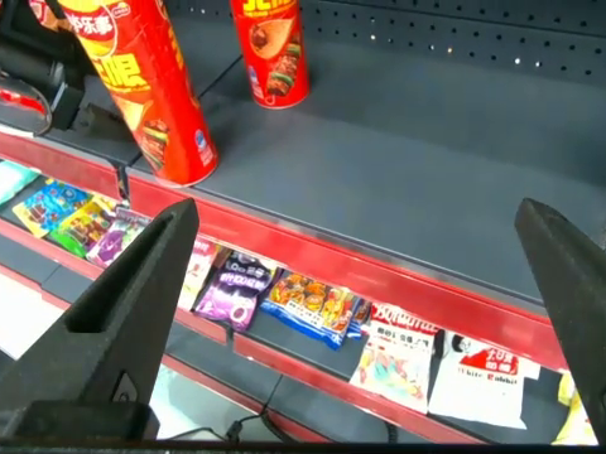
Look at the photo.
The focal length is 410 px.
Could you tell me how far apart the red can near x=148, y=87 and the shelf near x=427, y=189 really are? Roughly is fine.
My estimate is 24 cm.
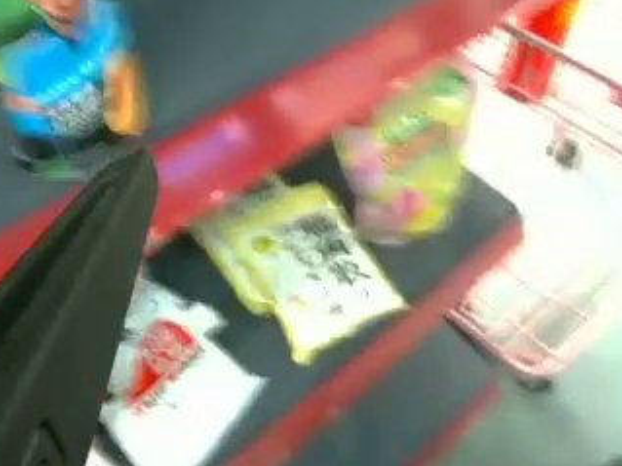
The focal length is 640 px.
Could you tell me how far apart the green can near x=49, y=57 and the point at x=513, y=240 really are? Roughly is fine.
My estimate is 66 cm.
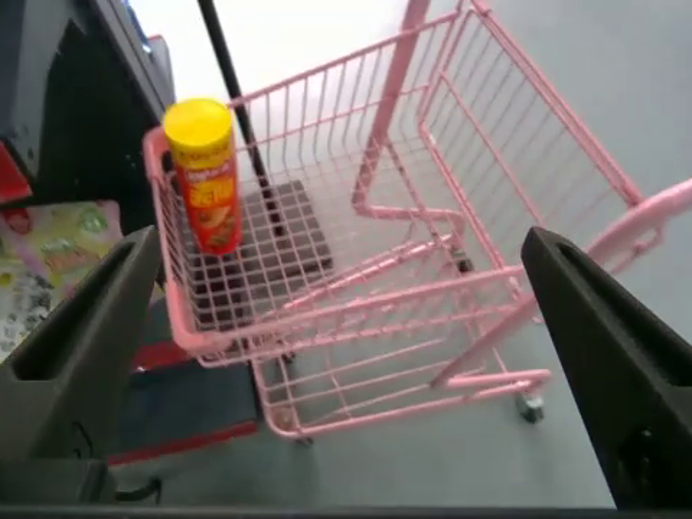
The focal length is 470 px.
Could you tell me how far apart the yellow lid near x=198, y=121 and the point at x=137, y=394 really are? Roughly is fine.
My estimate is 79 cm.
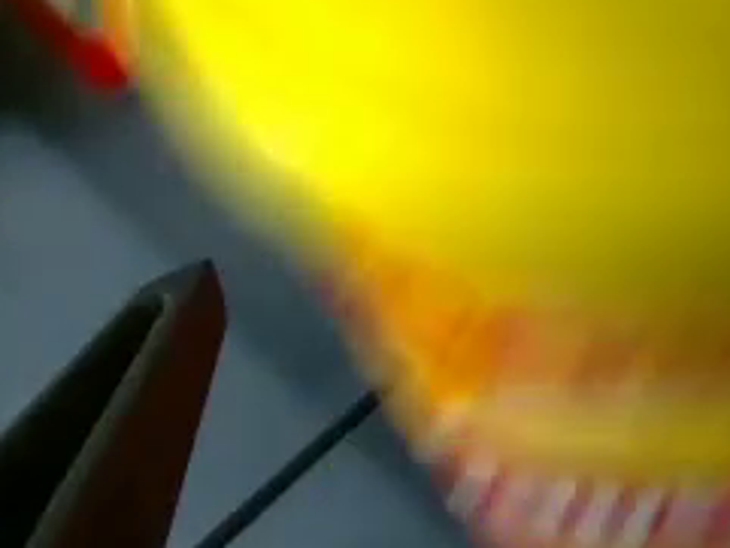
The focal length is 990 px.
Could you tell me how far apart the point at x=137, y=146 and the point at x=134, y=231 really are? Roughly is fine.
My estimate is 3 cm.
